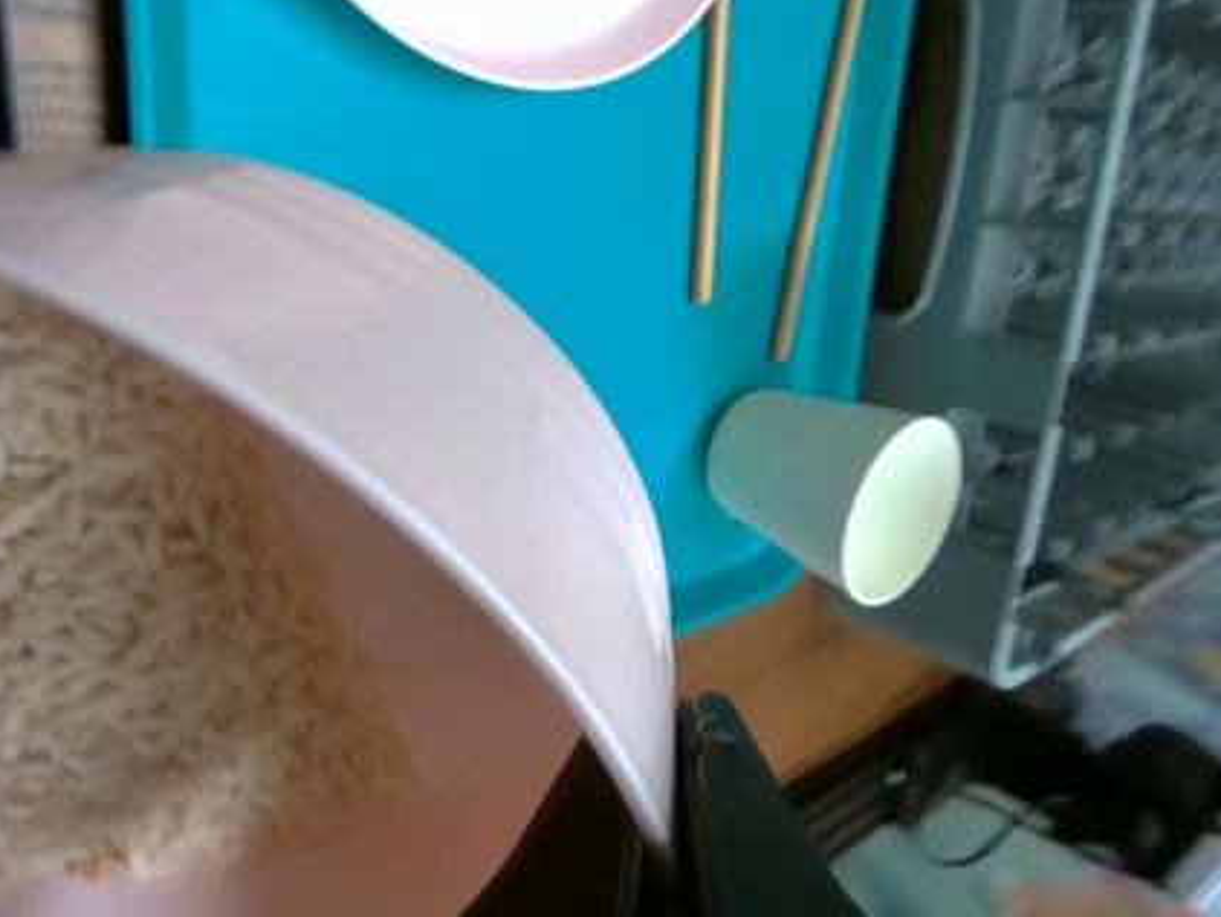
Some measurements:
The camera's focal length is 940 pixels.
### Quick one: is the small white cup seen at (x=834, y=472) under 20 centimeters wide? Write 1 for yes and 0 for no.
1

### Whats the length of the small white cup seen at (x=834, y=472)
I need it in cm.
around 10.1 centimeters

### Need depth of the small white cup seen at (x=834, y=472) from the camera. I need it in cm.
around 34.8 centimeters

